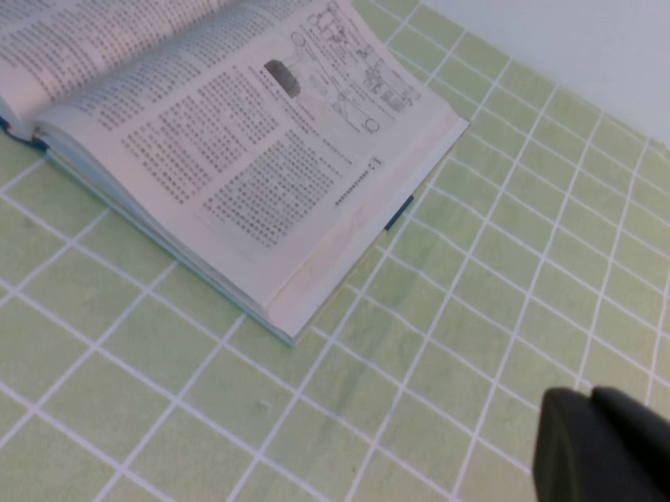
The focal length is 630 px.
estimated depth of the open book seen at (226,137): 15 inches.
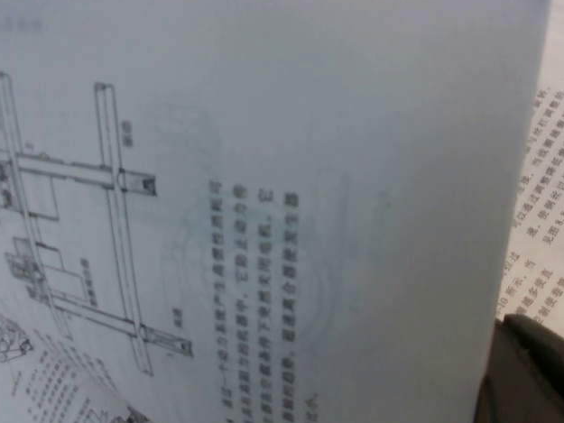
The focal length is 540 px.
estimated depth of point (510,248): 7 inches.
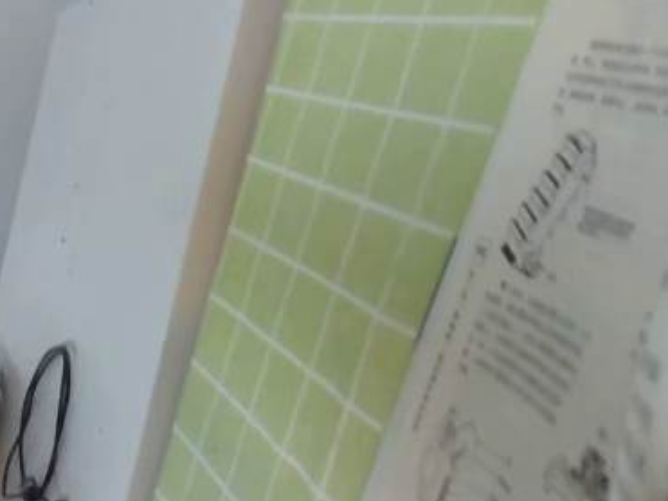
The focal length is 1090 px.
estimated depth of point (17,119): 56 inches.
